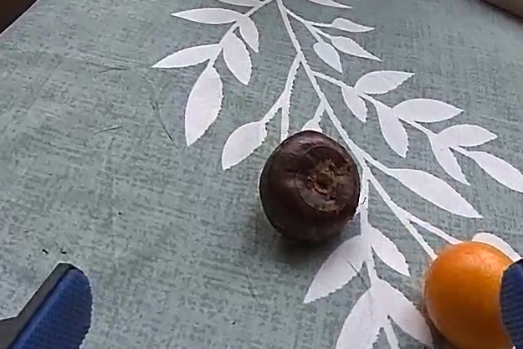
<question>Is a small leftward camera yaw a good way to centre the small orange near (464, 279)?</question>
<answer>no</answer>
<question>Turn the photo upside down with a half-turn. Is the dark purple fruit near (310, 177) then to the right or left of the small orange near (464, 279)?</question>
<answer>right</answer>
